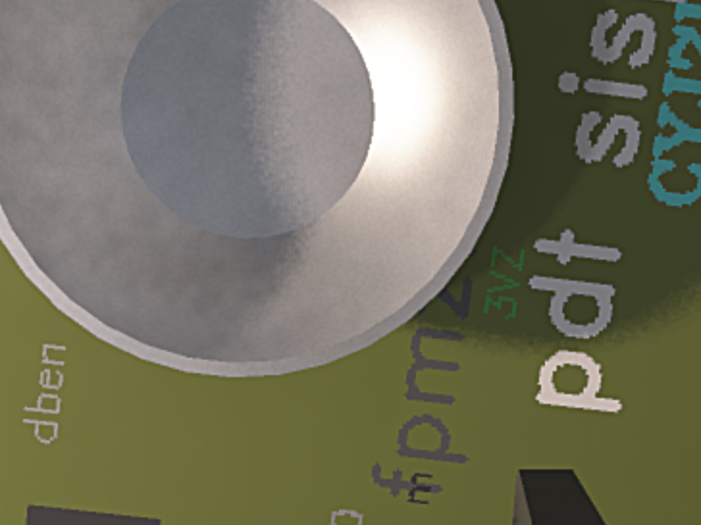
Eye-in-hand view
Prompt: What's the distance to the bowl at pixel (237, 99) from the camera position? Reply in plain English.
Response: The distance between the camera and the bowl at pixel (237, 99) comes out to 23.7cm.

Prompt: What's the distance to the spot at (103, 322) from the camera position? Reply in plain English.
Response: The distance between the camera and the spot at (103, 322) comes out to 21.3cm.

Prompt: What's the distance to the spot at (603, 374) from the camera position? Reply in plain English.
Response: The distance between the camera and the spot at (603, 374) comes out to 25.2cm.

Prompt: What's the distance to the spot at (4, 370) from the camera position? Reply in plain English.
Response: The distance between the camera and the spot at (4, 370) comes out to 24.6cm.

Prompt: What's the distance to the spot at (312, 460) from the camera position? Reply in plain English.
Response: The distance between the camera and the spot at (312, 460) comes out to 25.2cm.

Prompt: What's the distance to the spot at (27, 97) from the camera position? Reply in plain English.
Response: The distance between the camera and the spot at (27, 97) comes out to 22.0cm.

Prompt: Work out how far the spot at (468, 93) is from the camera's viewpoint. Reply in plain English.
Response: The camera sees the spot at (468, 93) at a depth of 22.0cm.

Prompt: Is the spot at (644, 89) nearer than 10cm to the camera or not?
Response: nope

